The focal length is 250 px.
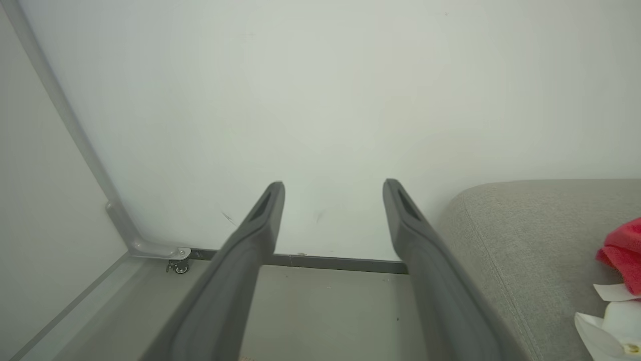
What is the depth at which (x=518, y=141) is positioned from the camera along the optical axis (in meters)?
0.443

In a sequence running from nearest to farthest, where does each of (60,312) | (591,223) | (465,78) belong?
(591,223) → (465,78) → (60,312)

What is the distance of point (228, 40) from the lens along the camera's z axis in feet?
1.481

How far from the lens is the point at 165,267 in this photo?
792mm

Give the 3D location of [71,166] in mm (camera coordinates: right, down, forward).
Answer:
(-625, -31, 599)

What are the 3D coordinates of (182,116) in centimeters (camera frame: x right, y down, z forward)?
(-30.9, -13.9, 55.4)

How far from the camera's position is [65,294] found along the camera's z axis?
58.0cm

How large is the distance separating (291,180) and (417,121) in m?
0.299

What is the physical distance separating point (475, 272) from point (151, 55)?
0.682m

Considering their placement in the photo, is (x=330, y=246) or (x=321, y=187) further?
(x=330, y=246)

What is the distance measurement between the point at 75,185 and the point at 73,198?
0.114 feet

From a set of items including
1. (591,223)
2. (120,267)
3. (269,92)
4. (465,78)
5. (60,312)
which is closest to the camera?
(591,223)

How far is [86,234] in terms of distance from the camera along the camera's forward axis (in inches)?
25.00

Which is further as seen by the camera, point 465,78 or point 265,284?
point 265,284

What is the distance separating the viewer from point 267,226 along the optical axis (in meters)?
0.083

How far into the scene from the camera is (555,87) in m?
0.386

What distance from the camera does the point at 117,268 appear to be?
71.6 centimetres

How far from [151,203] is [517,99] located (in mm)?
900

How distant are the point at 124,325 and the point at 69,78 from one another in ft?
2.067

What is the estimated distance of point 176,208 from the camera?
2.323ft

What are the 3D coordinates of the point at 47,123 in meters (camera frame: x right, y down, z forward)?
(-0.637, -0.128, 0.547)

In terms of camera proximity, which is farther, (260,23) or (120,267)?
(120,267)

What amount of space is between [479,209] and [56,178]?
89.9 cm
